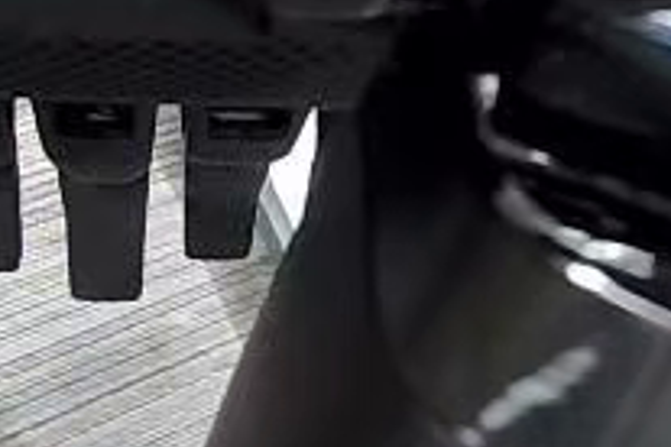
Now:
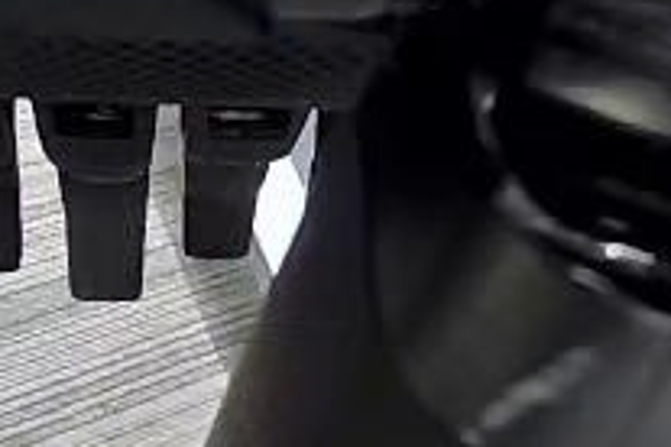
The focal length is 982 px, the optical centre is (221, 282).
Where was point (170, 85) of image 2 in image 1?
on the gripper
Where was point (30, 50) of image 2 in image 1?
on the gripper
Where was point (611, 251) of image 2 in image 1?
on the gripper
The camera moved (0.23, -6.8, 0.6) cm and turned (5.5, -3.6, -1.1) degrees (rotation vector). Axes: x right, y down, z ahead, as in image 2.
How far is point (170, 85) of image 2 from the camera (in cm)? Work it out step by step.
Same point in image 1: it moves with the camera, so can't triangulate
Estimated depth ≈ 9.4 cm
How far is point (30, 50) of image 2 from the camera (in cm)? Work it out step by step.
Same point in image 1: it moves with the camera, so can't triangulate
Estimated depth ≈ 8.8 cm
